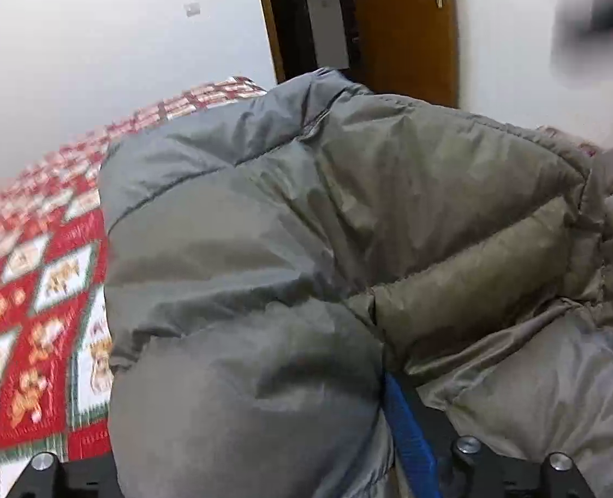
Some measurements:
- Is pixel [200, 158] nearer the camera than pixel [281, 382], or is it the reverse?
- pixel [281, 382]
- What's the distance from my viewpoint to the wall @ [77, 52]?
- about 1367 millimeters
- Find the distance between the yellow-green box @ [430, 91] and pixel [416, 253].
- yellow-green box not visible
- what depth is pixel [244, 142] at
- about 136 millimeters
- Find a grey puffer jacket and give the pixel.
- [274, 253]
